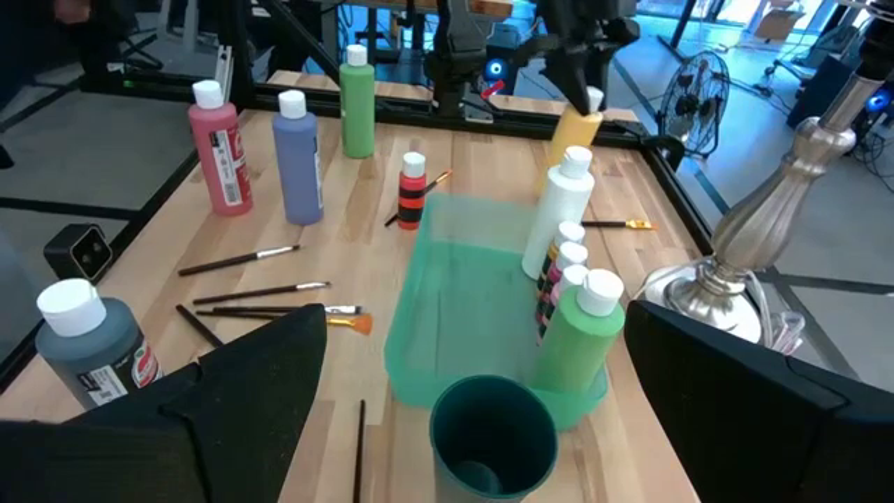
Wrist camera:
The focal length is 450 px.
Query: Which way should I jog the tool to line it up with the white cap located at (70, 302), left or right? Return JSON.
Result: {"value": "left"}
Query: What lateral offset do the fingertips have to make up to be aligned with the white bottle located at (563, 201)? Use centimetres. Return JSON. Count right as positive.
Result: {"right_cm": 11.1}
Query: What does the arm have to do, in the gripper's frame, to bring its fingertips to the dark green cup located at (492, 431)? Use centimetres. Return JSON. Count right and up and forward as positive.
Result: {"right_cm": 2.6, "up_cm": -19.7, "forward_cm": 17.9}
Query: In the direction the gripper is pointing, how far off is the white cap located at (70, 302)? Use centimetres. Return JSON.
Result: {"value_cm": 13.2}
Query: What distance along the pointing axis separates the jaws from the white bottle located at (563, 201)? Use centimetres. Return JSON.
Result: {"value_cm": 35.6}
